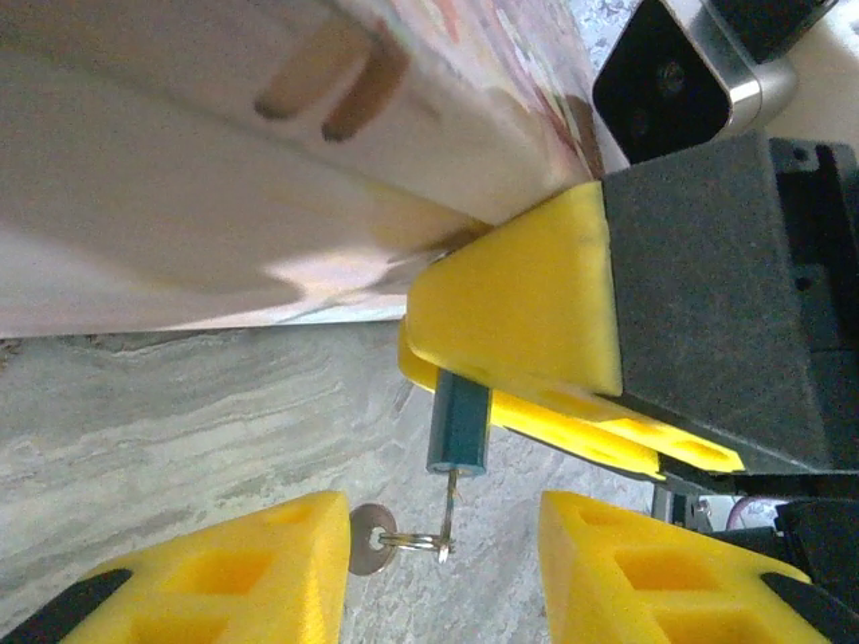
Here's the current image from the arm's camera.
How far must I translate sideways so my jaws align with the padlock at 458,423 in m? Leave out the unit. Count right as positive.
0.003

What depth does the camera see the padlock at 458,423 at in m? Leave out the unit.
0.099

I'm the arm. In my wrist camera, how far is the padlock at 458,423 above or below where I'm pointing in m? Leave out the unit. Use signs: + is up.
0.012

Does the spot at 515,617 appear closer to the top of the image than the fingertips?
no

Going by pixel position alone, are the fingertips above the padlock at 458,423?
no

